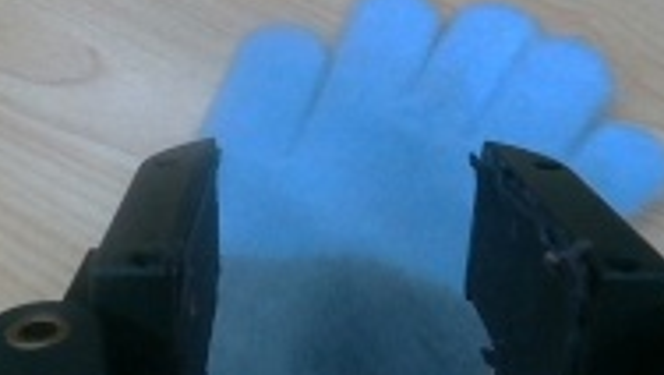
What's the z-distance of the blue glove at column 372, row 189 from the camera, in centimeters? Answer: 15.7 cm.
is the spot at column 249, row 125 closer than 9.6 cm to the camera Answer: No.
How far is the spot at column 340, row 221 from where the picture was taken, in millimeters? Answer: 152 mm.
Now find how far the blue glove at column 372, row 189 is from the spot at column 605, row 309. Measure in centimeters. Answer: 8.6 cm.
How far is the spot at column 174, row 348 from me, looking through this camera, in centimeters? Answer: 7.4 cm.
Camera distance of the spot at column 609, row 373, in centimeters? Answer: 7.5 cm.
